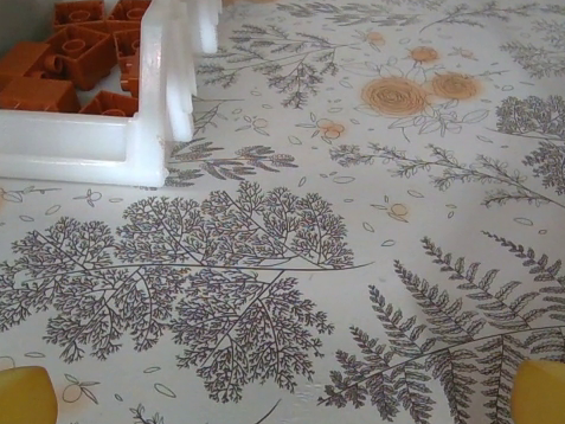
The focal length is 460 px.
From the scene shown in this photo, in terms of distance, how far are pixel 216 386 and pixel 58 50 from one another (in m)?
0.223

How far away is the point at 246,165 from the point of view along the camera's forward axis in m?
0.243

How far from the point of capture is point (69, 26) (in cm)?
28.1

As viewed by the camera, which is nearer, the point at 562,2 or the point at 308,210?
the point at 308,210

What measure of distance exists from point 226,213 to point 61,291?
0.079 m

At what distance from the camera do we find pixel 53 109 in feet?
0.730

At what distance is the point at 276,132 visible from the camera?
261 mm

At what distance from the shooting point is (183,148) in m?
0.251

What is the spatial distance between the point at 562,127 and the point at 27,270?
291 mm

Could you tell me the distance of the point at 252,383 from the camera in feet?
0.552

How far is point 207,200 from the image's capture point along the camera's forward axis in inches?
8.90

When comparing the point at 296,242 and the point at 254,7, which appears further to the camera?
the point at 254,7

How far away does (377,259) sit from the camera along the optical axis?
205 millimetres

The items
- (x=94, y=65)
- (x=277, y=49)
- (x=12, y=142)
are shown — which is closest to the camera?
(x=12, y=142)

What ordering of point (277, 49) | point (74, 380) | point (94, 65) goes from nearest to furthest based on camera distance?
point (74, 380), point (94, 65), point (277, 49)

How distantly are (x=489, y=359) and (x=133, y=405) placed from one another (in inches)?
5.23

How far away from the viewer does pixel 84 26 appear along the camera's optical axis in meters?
0.284

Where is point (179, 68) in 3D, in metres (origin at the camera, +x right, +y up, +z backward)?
(-0.046, 0.064, -0.205)

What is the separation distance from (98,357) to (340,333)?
9.3 cm

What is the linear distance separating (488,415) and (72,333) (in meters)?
0.158

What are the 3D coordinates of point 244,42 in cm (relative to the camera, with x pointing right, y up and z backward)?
(-2.7, 12.0, -32.4)

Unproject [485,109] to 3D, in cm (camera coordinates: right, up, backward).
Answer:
(12.2, 6.2, -27.7)

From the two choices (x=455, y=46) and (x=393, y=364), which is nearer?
(x=393, y=364)
